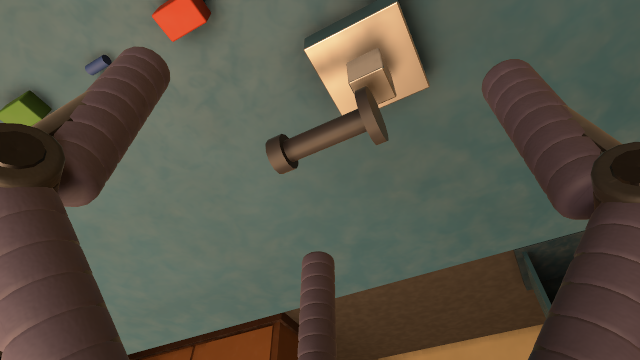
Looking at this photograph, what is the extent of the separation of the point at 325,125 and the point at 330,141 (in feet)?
0.05

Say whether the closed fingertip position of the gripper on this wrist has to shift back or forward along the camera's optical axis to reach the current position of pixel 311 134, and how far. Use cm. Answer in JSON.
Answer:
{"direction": "forward", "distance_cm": 22.3}

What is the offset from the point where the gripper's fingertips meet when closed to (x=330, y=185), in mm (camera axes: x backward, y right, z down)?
(-425, 14, 17)

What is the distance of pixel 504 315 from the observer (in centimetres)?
237.6

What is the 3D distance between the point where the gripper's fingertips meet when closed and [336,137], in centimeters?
22.0

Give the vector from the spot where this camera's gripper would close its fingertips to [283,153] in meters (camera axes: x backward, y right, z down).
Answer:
(-0.227, -0.034, -0.015)

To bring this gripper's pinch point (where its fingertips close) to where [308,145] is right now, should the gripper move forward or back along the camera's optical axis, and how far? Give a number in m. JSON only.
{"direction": "forward", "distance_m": 0.224}

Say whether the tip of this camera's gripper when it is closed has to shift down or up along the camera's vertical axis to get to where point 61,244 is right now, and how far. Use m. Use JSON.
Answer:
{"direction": "down", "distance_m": 0.019}

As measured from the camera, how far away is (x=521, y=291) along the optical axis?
7.188 ft

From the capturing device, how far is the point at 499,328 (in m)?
2.49

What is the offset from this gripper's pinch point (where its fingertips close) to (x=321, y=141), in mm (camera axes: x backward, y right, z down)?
(-221, 0, -26)

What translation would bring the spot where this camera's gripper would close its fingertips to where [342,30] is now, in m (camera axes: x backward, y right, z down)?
(-0.246, 0.020, -0.135)

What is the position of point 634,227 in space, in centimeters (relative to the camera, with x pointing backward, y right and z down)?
(-6.2, 5.0, 0.8)

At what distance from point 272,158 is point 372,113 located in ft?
0.33

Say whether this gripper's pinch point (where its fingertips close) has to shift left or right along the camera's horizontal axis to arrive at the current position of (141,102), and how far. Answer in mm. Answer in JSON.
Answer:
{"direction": "left", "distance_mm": 43}

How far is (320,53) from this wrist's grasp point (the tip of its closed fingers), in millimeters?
287

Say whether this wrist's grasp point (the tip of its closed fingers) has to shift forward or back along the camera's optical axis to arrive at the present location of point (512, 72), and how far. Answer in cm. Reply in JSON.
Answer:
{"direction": "back", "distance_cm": 2.9}

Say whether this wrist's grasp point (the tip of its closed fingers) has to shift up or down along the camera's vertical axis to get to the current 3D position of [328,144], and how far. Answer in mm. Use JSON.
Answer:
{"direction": "up", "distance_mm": 23}

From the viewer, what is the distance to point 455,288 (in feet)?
7.12
